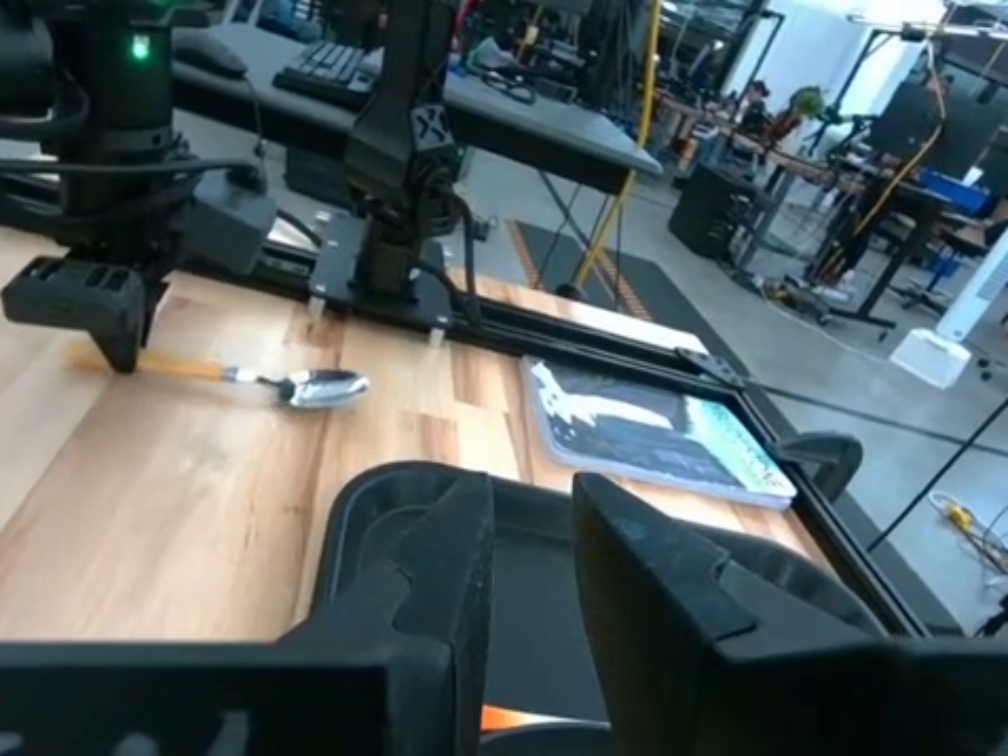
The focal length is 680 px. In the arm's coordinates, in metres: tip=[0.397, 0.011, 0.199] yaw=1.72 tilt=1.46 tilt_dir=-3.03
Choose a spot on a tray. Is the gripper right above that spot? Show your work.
Tray: at (544, 678)
Going straight down, the gripper lands: below the picture
Gap right in the picture ≈ 0.095 m
Gap up in the picture ≈ 0.149 m
Picture right, in the arm's axes = (cos(yaw), sin(yaw)) = (cos(1.72), sin(1.72)) = (-0.149, 0.989)
Picture up, in the arm's axes = (-sin(yaw), cos(yaw)) = (-0.989, -0.149)
Move = gap right × picture right + gap up × picture up = 0.095 × (-0.149, 0.989) + 0.149 × (-0.989, -0.149) = (-0.162, 0.072) m
Target = tip + move = (0.397, 0.011) + (-0.162, 0.072) = (0.235, 0.083) m
Distance to move = √((-0.162)² + 0.072²) = 0.177 m
Lined up (within 0.02 m)? 0.177 ≥ 0.02, so no
